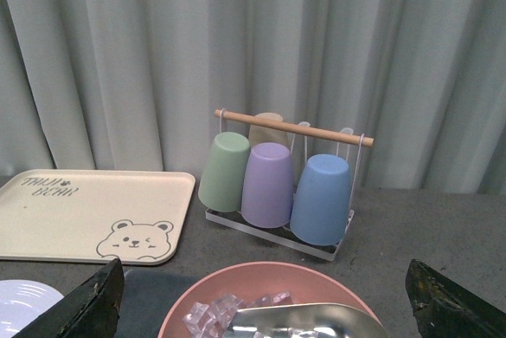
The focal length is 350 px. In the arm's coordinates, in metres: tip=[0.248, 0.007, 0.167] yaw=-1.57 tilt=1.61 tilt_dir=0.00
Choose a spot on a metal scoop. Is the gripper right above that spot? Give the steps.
Metal scoop: pixel (345, 328)
Going straight down, the gripper lands: below the picture
Offset right in the picture ≈ 0.087 m
Offset up in the picture ≈ 0.130 m
Picture right, in the arm's axes = (cos(yaw), sin(yaw)) = (cos(-1.57), sin(-1.57)) = (0.001, -1.000)
Picture up, in the arm's axes = (-sin(yaw), cos(yaw)) = (1.000, 0.001)
Move = offset right * picture right + offset up * picture up = 0.087 * (0.001, -1.000) + 0.130 * (1.000, 0.001) = (0.130, -0.087) m
New position = tip + move = (0.248, 0.007) + (0.130, -0.087) = (0.378, -0.080) m
Length of the move = sqrt(0.130^2 + (-0.087)^2) = 0.156 m
Lined up (within 0.02 m)? 0.156 >= 0.02, so no
